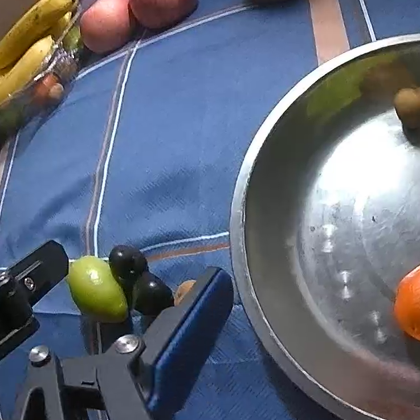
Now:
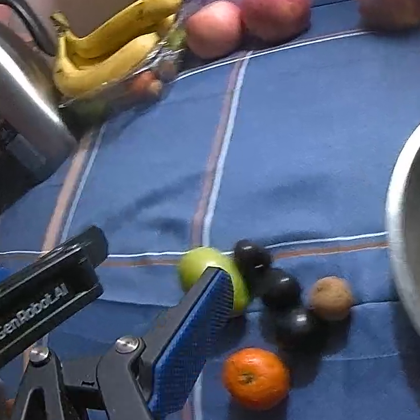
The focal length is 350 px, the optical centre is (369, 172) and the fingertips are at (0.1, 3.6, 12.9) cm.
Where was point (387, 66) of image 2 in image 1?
[265, 42]
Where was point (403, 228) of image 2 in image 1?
[244, 228]
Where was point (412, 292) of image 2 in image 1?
[252, 300]
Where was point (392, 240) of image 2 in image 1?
[233, 242]
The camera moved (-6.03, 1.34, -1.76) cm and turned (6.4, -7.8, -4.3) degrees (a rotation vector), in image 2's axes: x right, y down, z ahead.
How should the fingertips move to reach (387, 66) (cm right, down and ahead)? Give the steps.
Same point in image 1: (265, 42)
Lens distortion: too large to triangulate
Depth ~ 30.9 cm
Right of the camera ~ 1.7 cm
Down from the camera ~ -9.7 cm
From the fingertips = (right, down, depth) - fingertips = (1.7, -9.7, 30.9) - (0.1, 3.6, 12.9) = (1.6, -13.3, 18.0) cm
Would the fingertips close on that exact spot? no
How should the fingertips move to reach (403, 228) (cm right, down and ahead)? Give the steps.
Same point in image 1: (244, 228)
Lens distortion: small
With the camera's turn undone = (244, 228) rotated by (-6.4, 7.8, 4.3) degrees = (288, 258)
Shift in x = 288 - 403 = -115 px
Pixels from centre = 288 - 369 = -81 px
Depth = (focal length * move right - pixels from centre * move ahead) / shift = (350 * (-6.03) - (-81) * (-1.76)) / (-115) = (-2110.5 - 142.56) / (-115) = -2253.06 / (-115) = 19.6 cm
Right of the camera = (x - centre x) * depth / focal length = (403 - 369) * 19.6 / 350 = 1.9 cm
Down from the camera = (y - centre y) * depth / focal length = (228 - 172) * 19.6 / 350 = 3.1 cm
From the fingertips = (right, down, depth) - fingertips = (1.9, 3.1, 19.6) - (0.1, 3.6, 12.9) = (1.8, -0.5, 6.7) cm
Would the fingertips close on that exact spot? no
